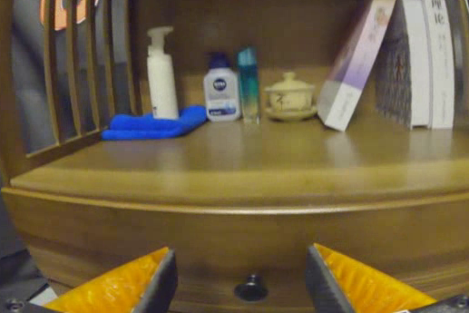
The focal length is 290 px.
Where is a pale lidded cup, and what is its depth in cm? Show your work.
Position in the image: (290, 96)
Edges: (265, 96), (316, 96)
Size in pixels = 316 - 265 = 51 px
Actual size ~ 8.2 cm
Distance from the camera = focal length * actual size / size in pixels = 290 * 8.2 / 51 = 46.6 cm
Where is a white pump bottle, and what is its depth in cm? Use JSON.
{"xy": [161, 74], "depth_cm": 47.5}
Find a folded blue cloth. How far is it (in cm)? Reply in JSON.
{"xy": [154, 124], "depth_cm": 42.4}
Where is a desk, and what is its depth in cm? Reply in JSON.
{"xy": [278, 163], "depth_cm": 27.0}
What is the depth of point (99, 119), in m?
0.43
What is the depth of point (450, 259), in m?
0.17
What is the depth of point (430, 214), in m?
0.17
